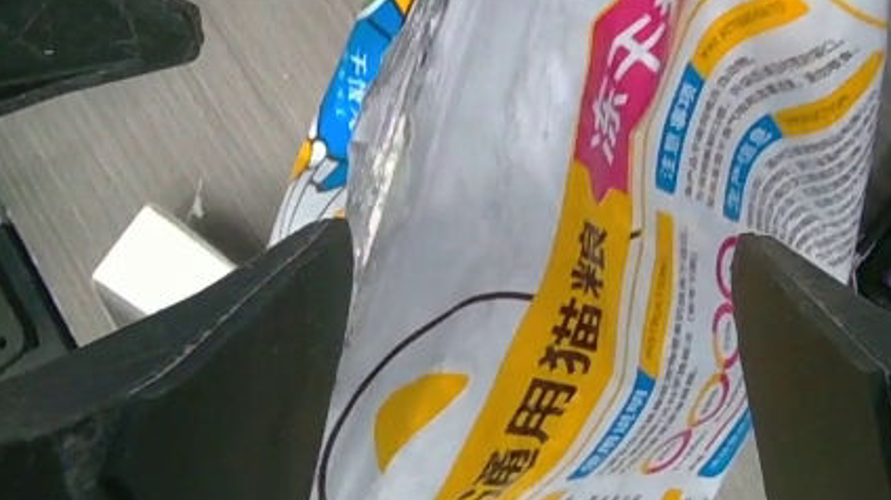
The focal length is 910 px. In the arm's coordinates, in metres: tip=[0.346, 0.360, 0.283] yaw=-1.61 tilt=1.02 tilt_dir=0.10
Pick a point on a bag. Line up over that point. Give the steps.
Bag: pixel (616, 116)
Going straight down, the gripper lands at: (582, 246)
Gap right in the picture ≈ 0.007 m
Gap up in the picture ≈ 0.028 m
Picture right, in the arm's axes = (cos(yaw), sin(yaw)) = (cos(-1.61), sin(-1.61)) = (-0.039, -0.999)
Picture up, in the arm's axes = (-sin(yaw), cos(yaw)) = (0.999, -0.039)
Move = gap right × picture right + gap up × picture up = 0.007 × (-0.039, -0.999) + 0.028 × (0.999, -0.039) = (0.028, -0.008) m
New position = tip + move = (0.346, 0.360) + (0.028, -0.008) = (0.374, 0.352) m
Distance to move = √(0.028² + (-0.008)²) = 0.029 m
Lined up already (within 0.02 m)? 0.029 ≥ 0.02, so no
